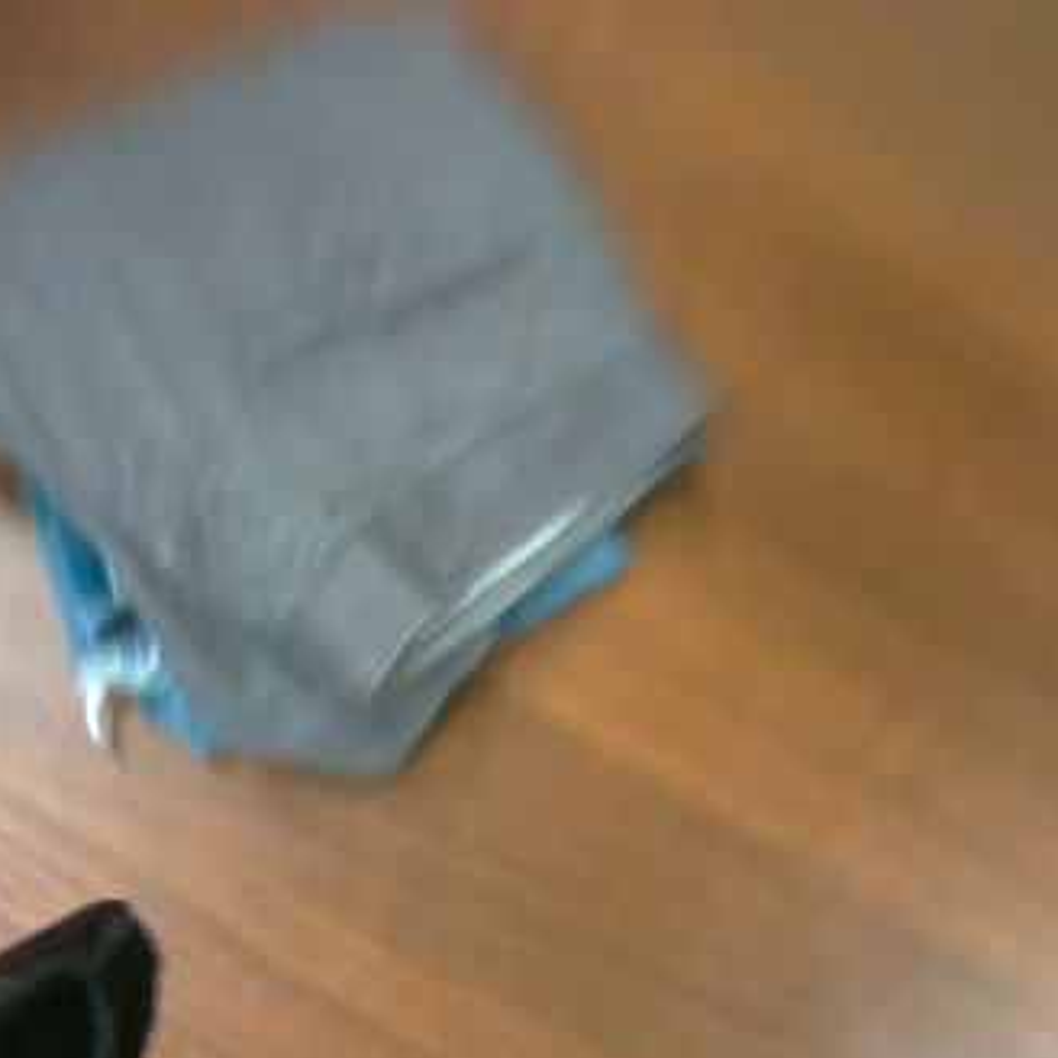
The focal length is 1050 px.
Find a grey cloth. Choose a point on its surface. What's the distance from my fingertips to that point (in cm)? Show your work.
Where the fingertips would meet: pixel (649, 954), depth ≈ 9.5 cm
Grey cloth: pixel (272, 311), depth ≈ 37.3 cm
Ahead = object depth − fingertip depth = 37.3 − 9.5 = 27.8 cm
Right of the fingertips ≈ -13.7 cm
Down from the fingertips ≈ -13.1 cm
Distance = √(ahead² + right² + down²) = √(27.8² + (-13.7)² + (-13.1)²) = 33.6 cm
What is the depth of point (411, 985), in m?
0.434
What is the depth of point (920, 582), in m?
0.562
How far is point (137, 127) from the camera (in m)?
0.376
